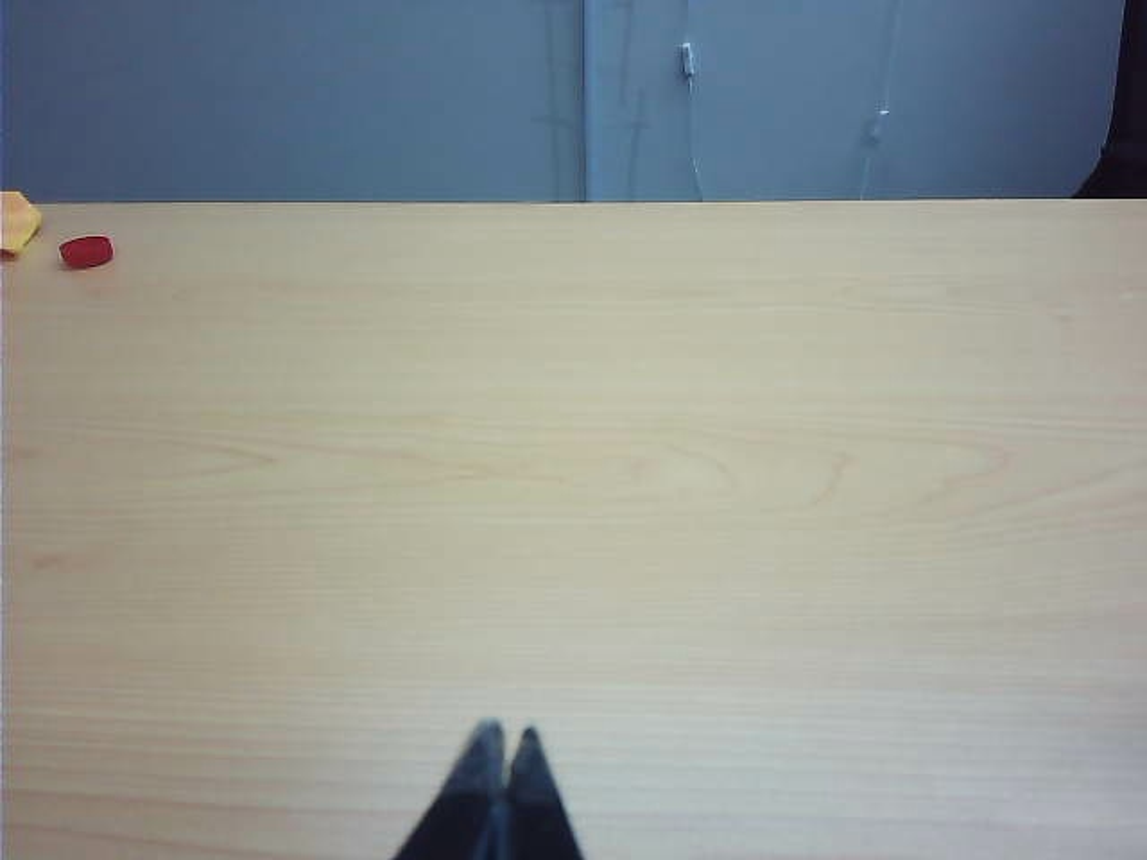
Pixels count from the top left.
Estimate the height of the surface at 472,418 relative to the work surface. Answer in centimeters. 0.0 cm
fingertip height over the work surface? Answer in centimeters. 13.3 cm
